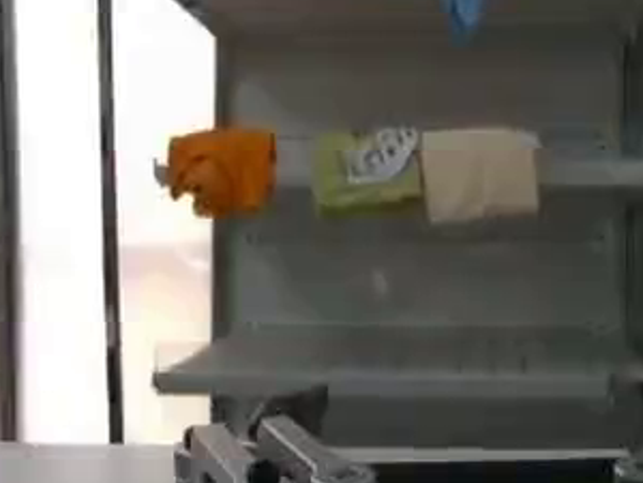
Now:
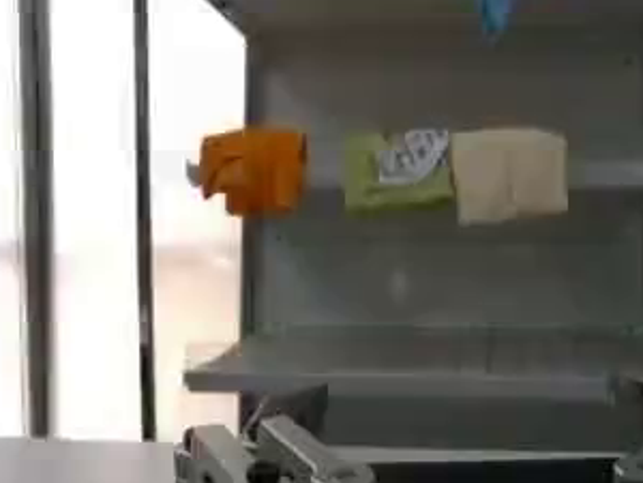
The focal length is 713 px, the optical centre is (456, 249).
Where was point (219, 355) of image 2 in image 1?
[190, 356]
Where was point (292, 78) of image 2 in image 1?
[263, 78]
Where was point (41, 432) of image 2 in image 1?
[9, 437]
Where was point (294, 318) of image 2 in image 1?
[266, 319]
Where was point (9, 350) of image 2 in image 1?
out of view
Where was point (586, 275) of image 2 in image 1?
[558, 274]
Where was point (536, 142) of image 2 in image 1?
[507, 141]
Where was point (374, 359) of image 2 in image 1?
[345, 359]
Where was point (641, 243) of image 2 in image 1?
[613, 241]
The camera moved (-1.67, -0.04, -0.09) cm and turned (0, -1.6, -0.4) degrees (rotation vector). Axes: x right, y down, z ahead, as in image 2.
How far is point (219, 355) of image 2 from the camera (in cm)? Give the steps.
In image 1: (190, 356)
Lens distortion: small
Without the rotation = (190, 356) rotated by (0, 1.6, 0.4) degrees = (212, 353)
Parallax in x = 212 - 219 = -7 px, too small to triangulate
Depth by eye ~ 135.5 cm
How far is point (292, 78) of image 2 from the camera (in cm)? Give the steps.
In image 1: (263, 78)
Lens distortion: small
Without the rotation = (263, 78) rotated by (0, 1.6, 0.4) degrees = (285, 78)
Parallax in x = 285 - 292 = -7 px, too small to triangulate
Depth by eye ~ 160.8 cm
